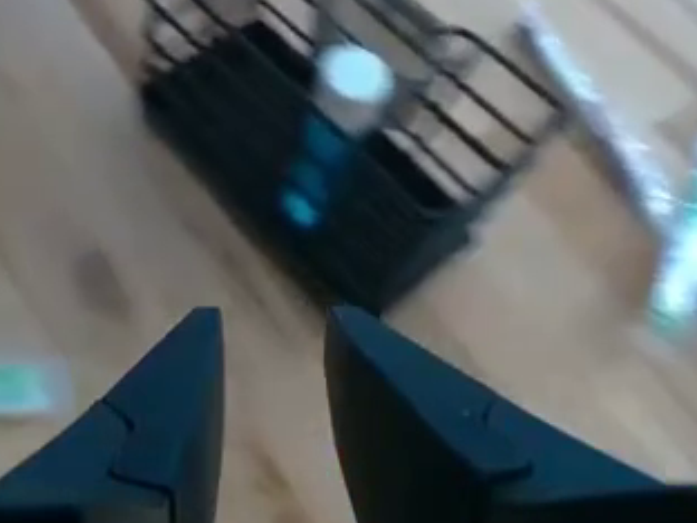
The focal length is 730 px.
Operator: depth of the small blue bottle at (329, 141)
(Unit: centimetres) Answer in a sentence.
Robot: The depth of the small blue bottle at (329, 141) is 26.5 centimetres.
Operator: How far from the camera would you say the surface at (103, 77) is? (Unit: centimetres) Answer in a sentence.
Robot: The surface at (103, 77) appears at a camera distance of 34.1 centimetres.
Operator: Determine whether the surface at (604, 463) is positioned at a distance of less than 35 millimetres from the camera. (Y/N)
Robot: N.
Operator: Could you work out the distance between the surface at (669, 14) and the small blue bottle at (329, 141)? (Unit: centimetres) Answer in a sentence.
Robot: The estimated distance from the small blue bottle at (329, 141) to the surface at (669, 14) is 28.6 centimetres.
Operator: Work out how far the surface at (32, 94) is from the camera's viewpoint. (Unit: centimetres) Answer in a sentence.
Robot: The surface at (32, 94) has a depth from the camera of 32.7 centimetres.
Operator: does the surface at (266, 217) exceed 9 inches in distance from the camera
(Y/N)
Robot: Y.
